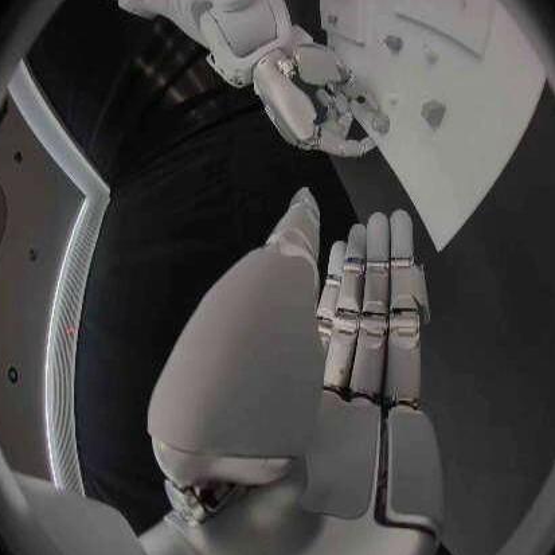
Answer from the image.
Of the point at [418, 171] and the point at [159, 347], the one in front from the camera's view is the point at [418, 171].
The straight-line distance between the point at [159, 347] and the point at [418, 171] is 92.9 centimeters.
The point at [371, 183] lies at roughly 31.1 centimeters from the camera.
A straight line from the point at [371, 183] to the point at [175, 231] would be 91.6 centimeters long.
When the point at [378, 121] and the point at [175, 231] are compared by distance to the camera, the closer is the point at [378, 121].
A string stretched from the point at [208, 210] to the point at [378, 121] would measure 84.8 centimeters.
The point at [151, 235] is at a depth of 90.2 centimeters.
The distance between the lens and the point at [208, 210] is 88.4 centimeters.
